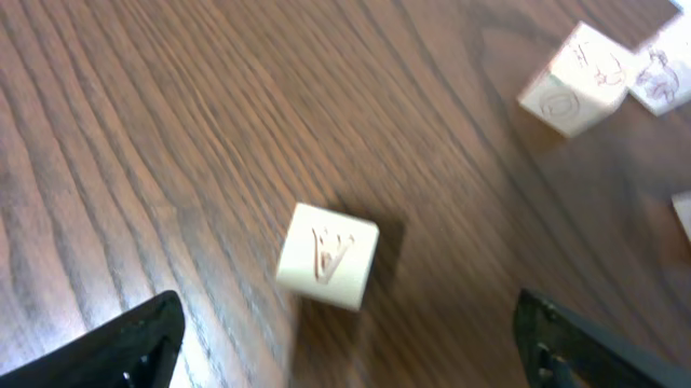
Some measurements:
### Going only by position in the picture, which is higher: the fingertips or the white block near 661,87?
In the picture, the white block near 661,87 appears higher than the fingertips.

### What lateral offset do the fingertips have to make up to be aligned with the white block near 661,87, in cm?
Looks like 15.0 cm to the right.

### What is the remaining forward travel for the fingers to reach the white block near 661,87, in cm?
9.9 cm in the pointing direction.

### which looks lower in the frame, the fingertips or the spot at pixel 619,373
In the frame, the spot at pixel 619,373 appears lower than the fingertips.

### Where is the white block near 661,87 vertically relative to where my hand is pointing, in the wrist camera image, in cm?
Offset is 4.8 cm up.

